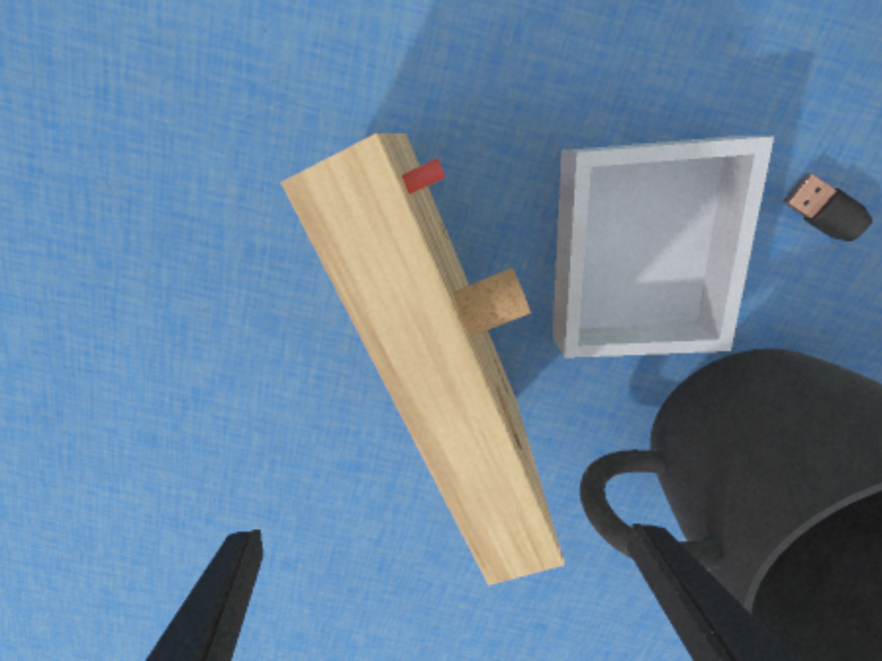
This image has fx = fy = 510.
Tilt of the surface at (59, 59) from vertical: 90 degrees
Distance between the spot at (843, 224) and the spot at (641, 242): 7.2 cm
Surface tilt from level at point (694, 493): 88 degrees
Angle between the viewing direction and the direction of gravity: 21 degrees
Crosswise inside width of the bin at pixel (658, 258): 5.4 cm
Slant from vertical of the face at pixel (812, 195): 89 degrees
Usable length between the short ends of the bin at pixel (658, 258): 6.8 cm
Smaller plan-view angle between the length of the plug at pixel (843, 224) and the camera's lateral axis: 31 degrees
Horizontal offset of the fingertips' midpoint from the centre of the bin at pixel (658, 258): 8.4 cm
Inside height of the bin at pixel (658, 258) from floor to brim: 1.9 cm
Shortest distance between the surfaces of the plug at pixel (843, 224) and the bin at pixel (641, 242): 2.0 cm
